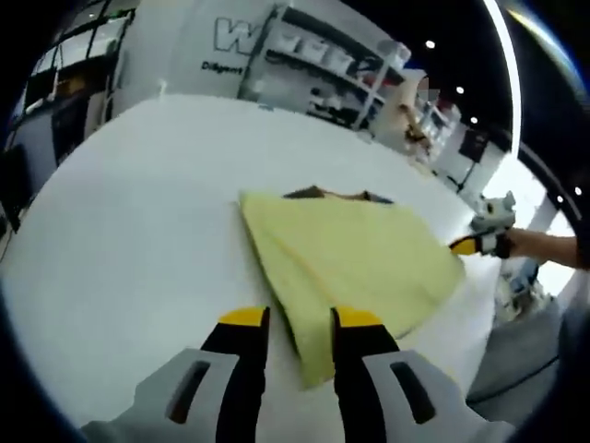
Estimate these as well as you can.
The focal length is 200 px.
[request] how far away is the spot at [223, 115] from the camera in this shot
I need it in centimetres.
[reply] 48.9
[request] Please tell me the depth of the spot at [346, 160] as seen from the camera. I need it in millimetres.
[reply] 522
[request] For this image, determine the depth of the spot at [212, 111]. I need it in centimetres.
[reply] 50.0
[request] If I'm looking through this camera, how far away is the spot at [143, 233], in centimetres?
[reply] 13.7
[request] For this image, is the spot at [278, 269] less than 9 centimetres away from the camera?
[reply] No.
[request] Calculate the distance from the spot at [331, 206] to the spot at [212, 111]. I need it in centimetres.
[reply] 50.9
